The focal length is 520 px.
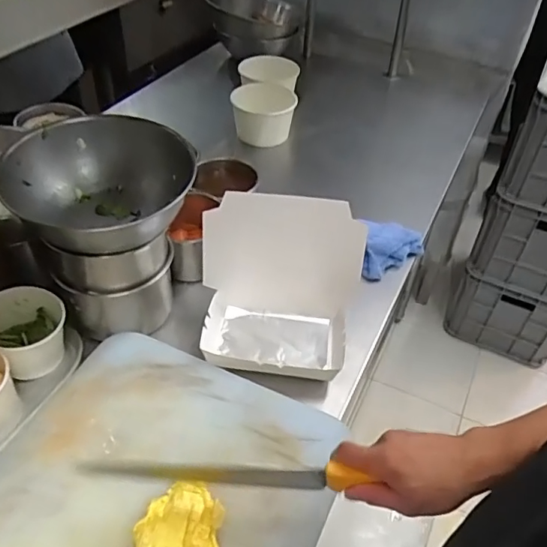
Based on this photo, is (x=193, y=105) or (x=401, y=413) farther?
(x=401, y=413)

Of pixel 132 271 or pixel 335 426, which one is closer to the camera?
pixel 335 426

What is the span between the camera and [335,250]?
0.71m

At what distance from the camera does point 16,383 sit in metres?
0.63

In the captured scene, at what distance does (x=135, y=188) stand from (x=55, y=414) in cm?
29.5

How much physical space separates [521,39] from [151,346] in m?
1.20

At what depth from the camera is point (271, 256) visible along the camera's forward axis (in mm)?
703

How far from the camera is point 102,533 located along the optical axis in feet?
1.61

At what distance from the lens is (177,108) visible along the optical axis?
1.15 meters

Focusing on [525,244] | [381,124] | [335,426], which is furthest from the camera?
[525,244]

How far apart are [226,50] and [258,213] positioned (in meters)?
0.80

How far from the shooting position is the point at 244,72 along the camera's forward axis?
3.680ft

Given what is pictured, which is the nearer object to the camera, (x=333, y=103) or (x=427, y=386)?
(x=333, y=103)

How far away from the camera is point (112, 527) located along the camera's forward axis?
1.632 ft

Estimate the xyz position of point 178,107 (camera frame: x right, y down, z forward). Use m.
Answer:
(-0.208, -0.364, 1.147)

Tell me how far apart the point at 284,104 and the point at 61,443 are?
73.7 centimetres

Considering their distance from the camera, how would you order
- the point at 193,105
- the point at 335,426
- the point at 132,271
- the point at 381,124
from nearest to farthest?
the point at 335,426 < the point at 132,271 < the point at 193,105 < the point at 381,124

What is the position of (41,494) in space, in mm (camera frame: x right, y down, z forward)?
(-235, 224, 520)

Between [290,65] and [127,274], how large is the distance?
2.312ft

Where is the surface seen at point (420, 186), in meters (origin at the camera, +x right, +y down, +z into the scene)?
(0.388, -0.229, 1.363)

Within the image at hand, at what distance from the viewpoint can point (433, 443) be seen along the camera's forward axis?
462mm

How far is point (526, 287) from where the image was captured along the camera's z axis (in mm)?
1542

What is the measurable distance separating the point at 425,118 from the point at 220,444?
3.452 ft
